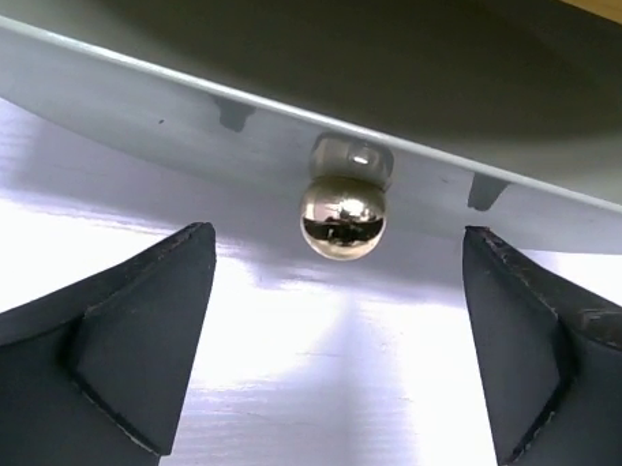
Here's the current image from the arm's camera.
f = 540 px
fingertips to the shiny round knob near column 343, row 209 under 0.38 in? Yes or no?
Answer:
No.
